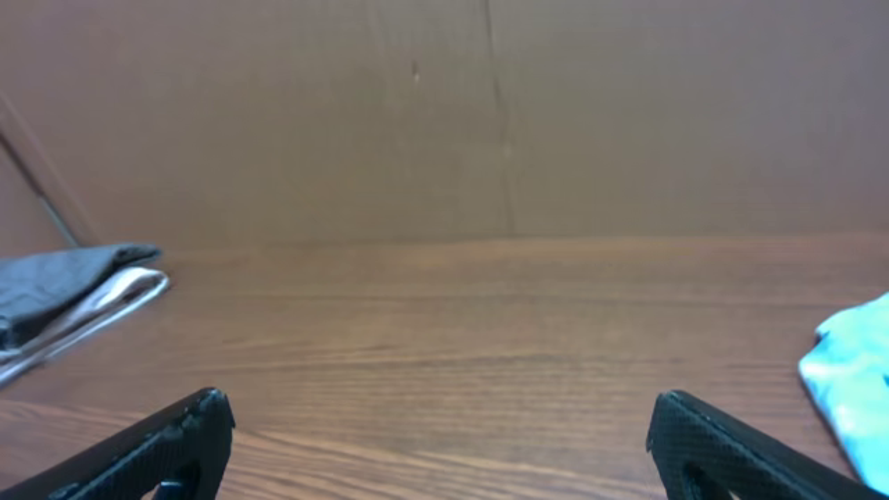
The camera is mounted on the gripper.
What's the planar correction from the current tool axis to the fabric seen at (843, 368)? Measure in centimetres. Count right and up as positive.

27.9, -13.4

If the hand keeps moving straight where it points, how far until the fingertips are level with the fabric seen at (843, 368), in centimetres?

17.8

